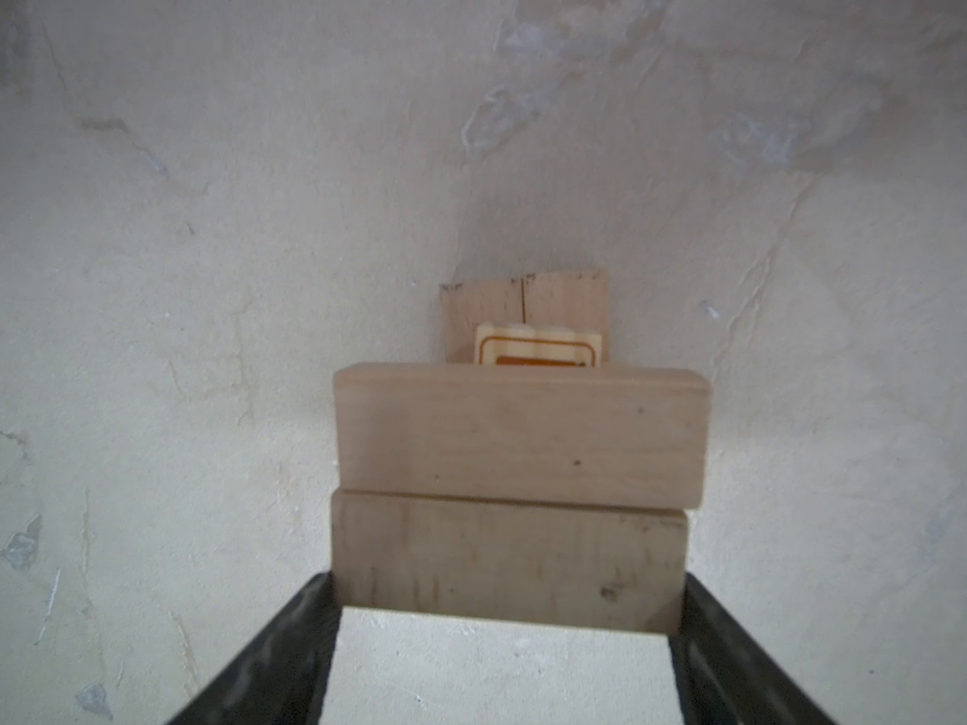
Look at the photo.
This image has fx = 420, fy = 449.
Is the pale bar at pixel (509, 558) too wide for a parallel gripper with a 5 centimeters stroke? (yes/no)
No

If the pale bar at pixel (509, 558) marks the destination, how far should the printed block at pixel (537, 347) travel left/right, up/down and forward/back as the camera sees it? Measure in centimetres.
Left 0.6 centimeters / down 4.2 centimeters / back 0.8 centimeters

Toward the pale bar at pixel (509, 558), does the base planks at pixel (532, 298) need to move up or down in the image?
Down

